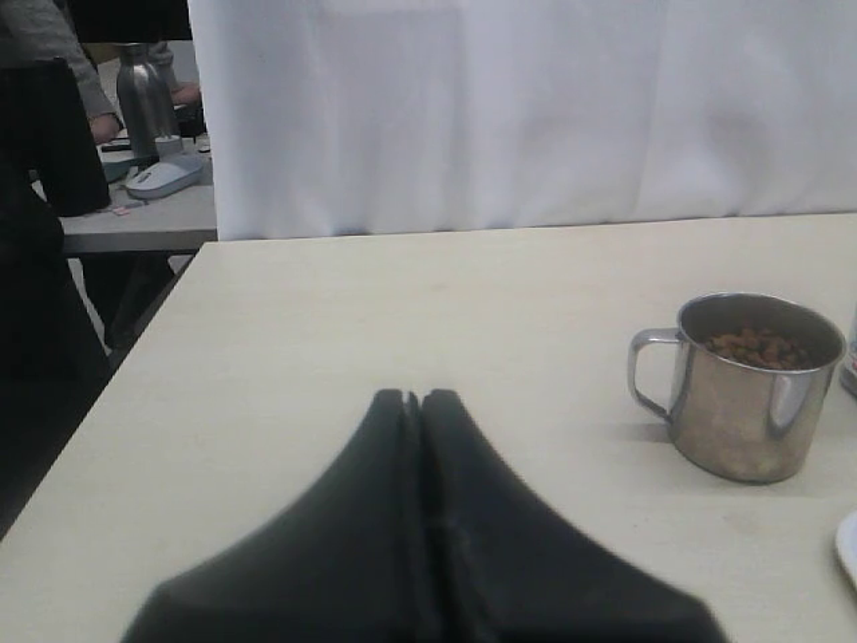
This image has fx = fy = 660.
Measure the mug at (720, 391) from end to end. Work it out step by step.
Real span: about 10.8 cm
Endpoints: (695, 462), (756, 295)
Span in pixels = sqrt((756 - 695)^2 + (462 - 295)^2) = 178 px
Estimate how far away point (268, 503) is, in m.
0.377
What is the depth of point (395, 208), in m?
0.686
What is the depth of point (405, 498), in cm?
8.1
